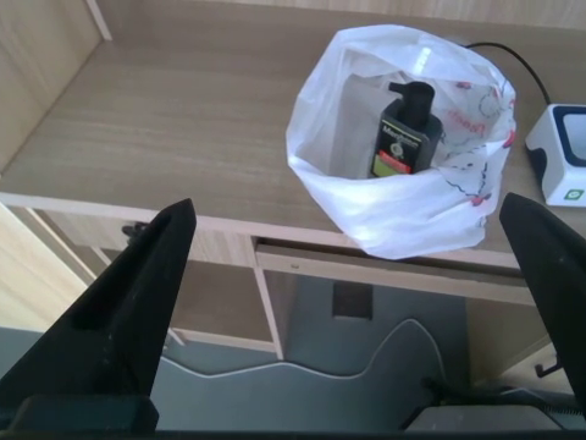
The bottle is how far from the camera? (Unit: centimeters) approximately 42.3cm
How far is the bag from me, looking through this camera? (Unit: centimeters) approximately 39.9cm
Tell me the width of the bag in the real world. (Unit: centimeters) approximately 25.0cm
Give an estimate of the distance between the bottle located at (410, 133) and the bag located at (413, 214). (Unit: centimeters) approximately 8.9cm
